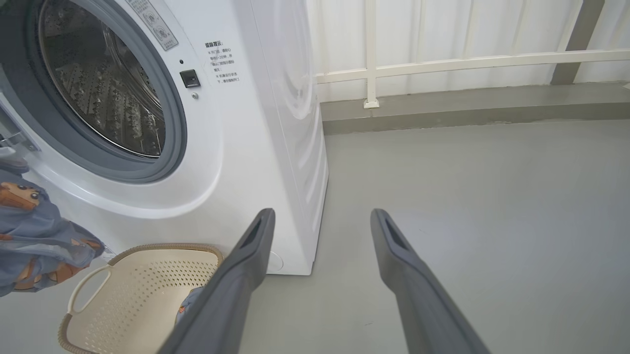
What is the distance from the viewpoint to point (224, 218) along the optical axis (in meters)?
0.45

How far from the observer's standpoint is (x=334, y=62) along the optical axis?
1.10m

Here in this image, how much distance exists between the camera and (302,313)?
0.49 m

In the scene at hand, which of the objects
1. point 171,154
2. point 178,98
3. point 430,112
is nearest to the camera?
point 178,98

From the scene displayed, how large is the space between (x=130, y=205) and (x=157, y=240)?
0.09 metres

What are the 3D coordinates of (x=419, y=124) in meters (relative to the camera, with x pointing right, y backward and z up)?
(0.441, -1.044, 0.217)

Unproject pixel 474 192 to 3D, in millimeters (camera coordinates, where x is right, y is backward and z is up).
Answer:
(450, -689, -49)

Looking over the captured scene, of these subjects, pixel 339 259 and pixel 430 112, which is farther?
pixel 430 112

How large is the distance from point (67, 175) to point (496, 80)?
1.55 meters

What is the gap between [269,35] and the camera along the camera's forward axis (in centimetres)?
32.9

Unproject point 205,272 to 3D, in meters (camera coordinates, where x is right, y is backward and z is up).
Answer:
(-0.238, -0.531, -0.211)

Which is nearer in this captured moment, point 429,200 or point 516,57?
point 429,200

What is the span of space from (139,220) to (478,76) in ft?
4.59

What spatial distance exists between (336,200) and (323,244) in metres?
0.17

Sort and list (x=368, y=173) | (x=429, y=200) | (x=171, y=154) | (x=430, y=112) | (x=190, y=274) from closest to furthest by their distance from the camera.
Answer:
(x=171, y=154)
(x=190, y=274)
(x=429, y=200)
(x=368, y=173)
(x=430, y=112)

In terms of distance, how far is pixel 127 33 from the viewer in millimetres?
293

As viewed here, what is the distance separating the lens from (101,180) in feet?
1.51

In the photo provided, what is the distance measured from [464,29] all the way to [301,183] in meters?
0.98

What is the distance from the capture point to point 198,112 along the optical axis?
1.133 ft

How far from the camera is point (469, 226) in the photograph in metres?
0.60

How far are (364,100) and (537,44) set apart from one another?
697mm

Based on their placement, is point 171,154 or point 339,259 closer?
point 171,154

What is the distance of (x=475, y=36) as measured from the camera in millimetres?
948
